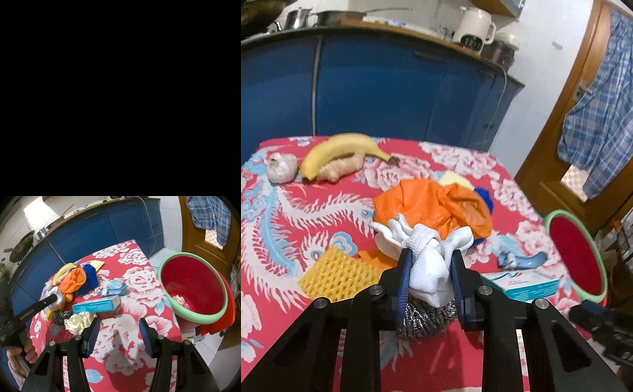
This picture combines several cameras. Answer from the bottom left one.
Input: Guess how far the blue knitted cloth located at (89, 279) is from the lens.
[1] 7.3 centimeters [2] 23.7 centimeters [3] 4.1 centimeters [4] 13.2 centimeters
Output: 2
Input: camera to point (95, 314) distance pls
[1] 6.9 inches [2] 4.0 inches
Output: 1
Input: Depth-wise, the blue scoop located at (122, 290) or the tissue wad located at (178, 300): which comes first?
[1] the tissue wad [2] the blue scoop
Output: 2
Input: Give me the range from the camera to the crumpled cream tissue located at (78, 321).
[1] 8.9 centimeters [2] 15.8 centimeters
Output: 2
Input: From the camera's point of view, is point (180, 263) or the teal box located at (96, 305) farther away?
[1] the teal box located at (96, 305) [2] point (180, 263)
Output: 2
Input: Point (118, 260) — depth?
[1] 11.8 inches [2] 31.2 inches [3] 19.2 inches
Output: 1
